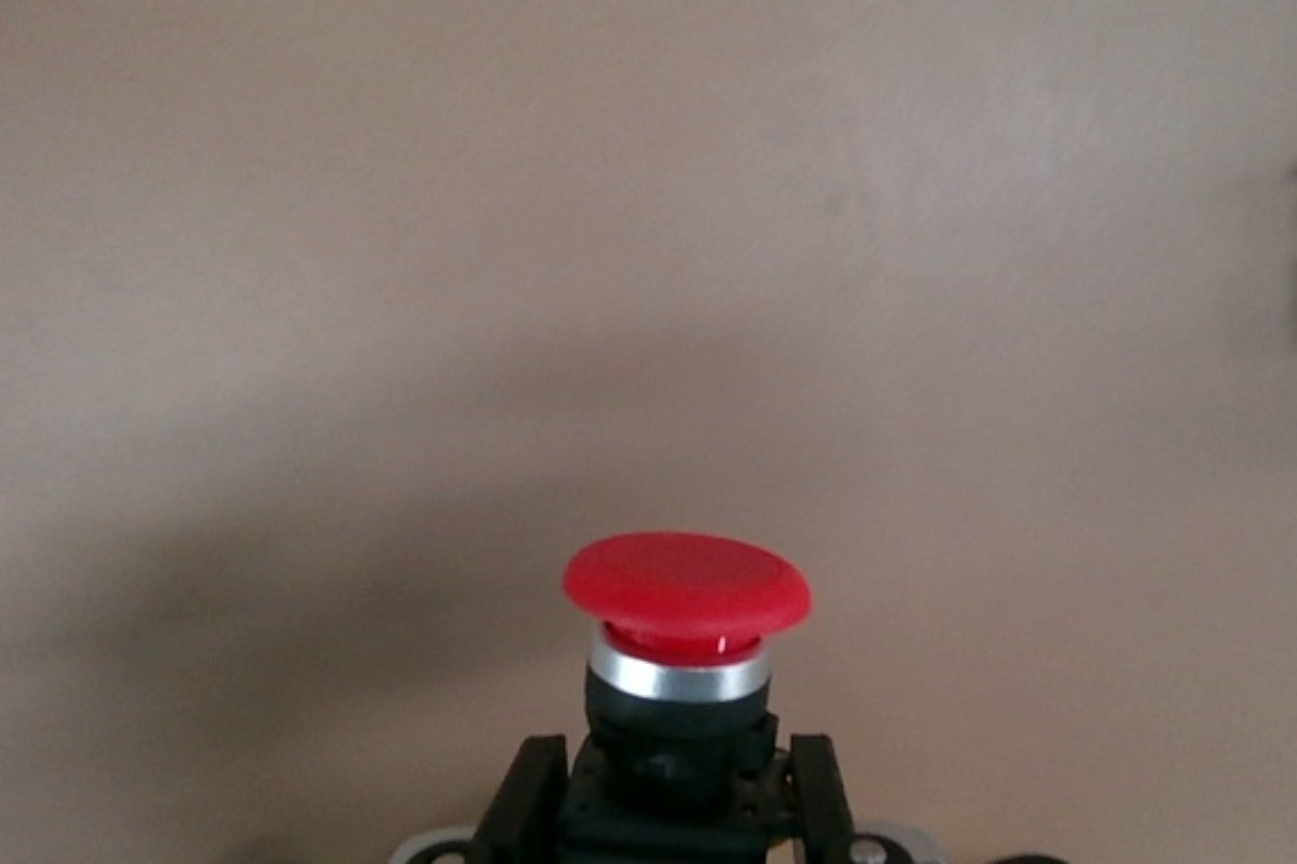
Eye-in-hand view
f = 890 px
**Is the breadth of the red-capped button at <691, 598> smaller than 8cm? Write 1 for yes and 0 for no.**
1

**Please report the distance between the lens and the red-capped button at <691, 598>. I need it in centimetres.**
13.3cm

